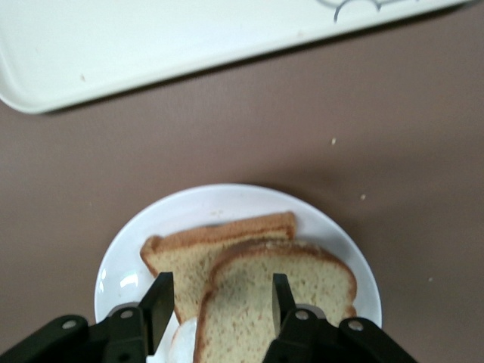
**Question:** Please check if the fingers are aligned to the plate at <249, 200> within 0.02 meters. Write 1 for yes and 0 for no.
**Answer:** 0

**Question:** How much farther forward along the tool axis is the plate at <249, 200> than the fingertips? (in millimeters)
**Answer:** 48 millimeters

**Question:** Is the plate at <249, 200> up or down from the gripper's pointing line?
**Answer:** up

